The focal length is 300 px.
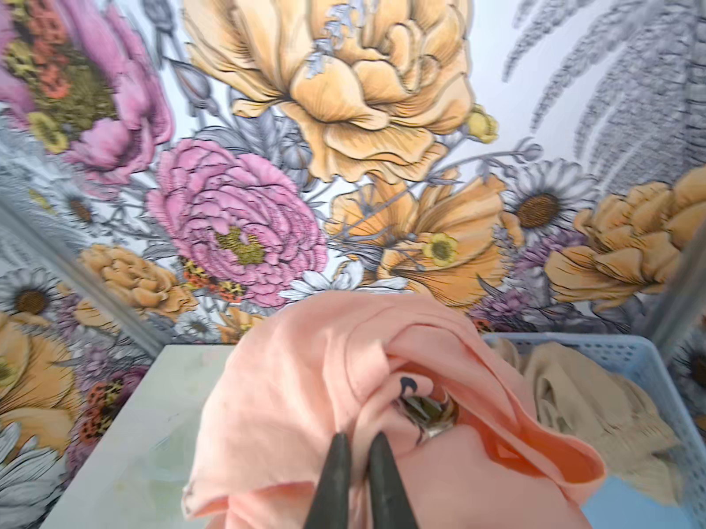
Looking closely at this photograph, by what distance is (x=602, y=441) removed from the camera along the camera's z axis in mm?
367

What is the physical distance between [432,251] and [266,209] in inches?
11.42

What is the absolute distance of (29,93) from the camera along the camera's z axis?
0.472 meters

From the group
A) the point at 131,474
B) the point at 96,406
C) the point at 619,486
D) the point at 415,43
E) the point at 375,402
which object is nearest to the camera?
the point at 375,402

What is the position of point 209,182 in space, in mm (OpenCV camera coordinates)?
(-239, -127, 508)

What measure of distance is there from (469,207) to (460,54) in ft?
0.592

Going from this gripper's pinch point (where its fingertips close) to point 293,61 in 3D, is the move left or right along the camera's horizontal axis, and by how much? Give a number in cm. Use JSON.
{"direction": "left", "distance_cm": 7.2}

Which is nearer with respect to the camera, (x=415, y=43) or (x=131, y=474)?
(x=415, y=43)

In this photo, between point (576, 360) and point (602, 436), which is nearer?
point (602, 436)

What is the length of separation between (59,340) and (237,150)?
2.170 feet

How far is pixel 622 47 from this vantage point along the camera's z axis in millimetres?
295

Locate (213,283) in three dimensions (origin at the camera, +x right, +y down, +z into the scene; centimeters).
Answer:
(-31.8, 4.2, 68.5)

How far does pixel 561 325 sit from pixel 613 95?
0.376m

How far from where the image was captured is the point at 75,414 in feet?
2.361

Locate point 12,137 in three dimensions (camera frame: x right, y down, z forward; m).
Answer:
(-0.582, -0.203, 0.533)

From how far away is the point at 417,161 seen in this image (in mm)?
410

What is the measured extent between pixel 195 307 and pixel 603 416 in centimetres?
84.1

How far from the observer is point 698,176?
0.348 meters

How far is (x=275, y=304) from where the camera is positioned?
2.249 ft

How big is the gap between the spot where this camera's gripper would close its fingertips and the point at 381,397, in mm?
17

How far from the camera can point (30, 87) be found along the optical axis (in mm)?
466

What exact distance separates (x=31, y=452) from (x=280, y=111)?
0.864 m

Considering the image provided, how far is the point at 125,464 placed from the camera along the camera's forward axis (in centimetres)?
65.8

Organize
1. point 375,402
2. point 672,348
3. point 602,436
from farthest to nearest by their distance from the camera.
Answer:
point 672,348 → point 602,436 → point 375,402

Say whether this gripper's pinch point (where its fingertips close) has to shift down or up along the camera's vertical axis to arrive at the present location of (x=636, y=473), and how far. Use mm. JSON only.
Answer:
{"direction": "down", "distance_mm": 199}

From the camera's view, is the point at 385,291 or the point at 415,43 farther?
the point at 385,291

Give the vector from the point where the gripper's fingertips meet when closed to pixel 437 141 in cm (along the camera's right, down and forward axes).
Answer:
(10.9, -20.2, 29.6)
